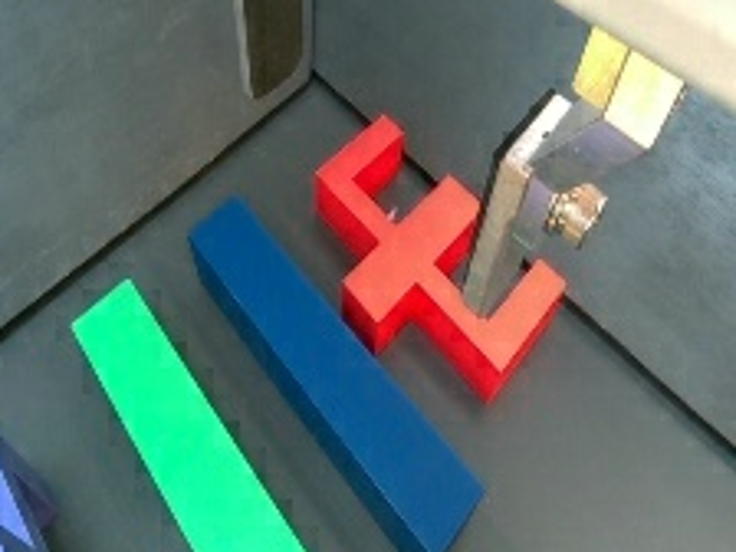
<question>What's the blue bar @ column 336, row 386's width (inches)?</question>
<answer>1.9 inches</answer>
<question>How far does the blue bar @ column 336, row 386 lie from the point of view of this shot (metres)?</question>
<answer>0.270 metres</answer>
